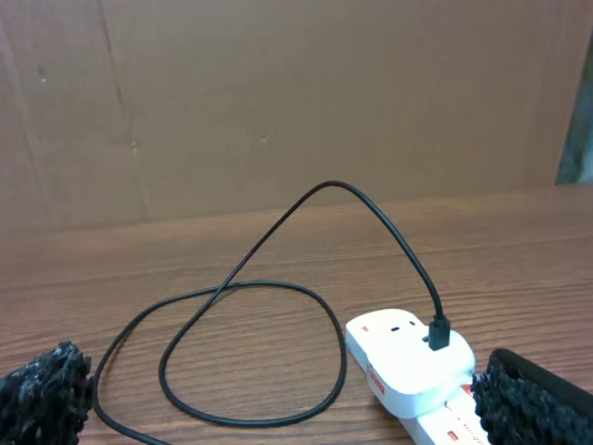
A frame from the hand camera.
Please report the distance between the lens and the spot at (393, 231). Roughly 27.2 cm.
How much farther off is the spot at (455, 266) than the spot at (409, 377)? Roughly 21.2 cm.
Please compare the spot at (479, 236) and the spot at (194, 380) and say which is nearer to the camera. The spot at (194, 380).
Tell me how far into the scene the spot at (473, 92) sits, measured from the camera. Roughly 60.1 cm.
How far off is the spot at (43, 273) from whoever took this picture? Roughly 50.3 cm.
